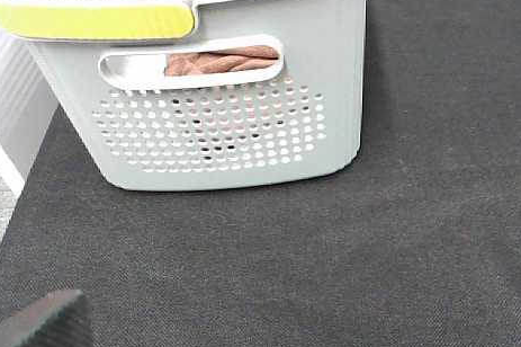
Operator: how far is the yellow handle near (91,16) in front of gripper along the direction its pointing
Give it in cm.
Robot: Approximately 22.0 cm
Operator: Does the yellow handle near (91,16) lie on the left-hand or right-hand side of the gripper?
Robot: Left
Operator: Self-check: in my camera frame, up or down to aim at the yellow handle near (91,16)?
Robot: Up
